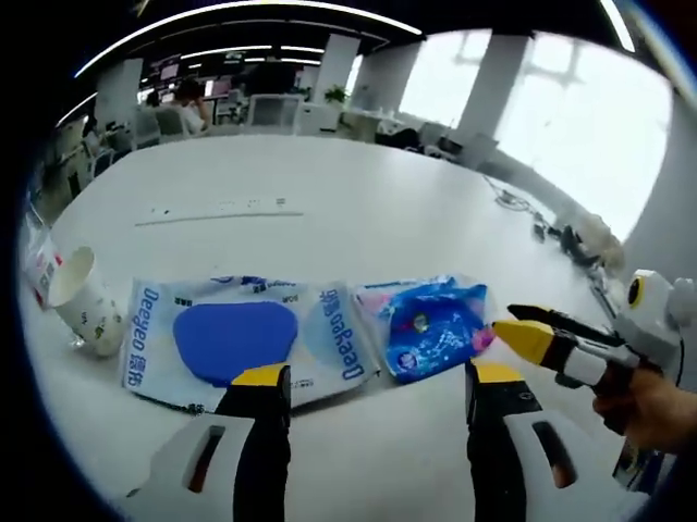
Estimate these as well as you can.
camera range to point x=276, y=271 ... 0.8 ft
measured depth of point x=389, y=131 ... 7.5 ft
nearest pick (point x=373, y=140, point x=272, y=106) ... Point x=272, y=106
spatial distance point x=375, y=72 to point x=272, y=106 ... 14.0 ft
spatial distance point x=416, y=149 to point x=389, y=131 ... 1.6 ft
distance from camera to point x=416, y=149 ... 6.9 ft
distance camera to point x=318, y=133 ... 9.2 ft
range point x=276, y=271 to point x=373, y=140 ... 9.1 ft
